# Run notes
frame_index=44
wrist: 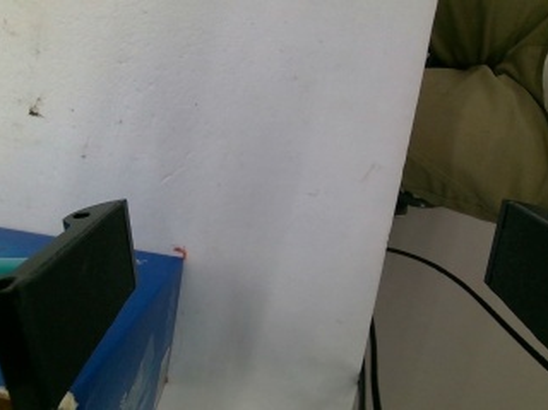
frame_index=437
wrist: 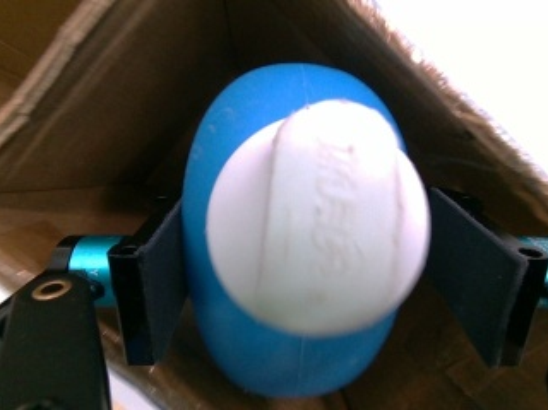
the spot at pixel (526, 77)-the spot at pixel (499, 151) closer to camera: the spot at pixel (499, 151)
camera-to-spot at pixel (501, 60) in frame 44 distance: 16.2 inches
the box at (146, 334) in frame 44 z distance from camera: 6.9 inches
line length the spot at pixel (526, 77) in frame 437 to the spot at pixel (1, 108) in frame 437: 11.8 inches
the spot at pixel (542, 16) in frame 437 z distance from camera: 9.6 inches
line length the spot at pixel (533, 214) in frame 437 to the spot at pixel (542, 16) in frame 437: 9.4 inches
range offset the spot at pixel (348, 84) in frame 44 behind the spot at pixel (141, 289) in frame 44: 2.4 inches
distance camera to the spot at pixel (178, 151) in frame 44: 9.9 inches
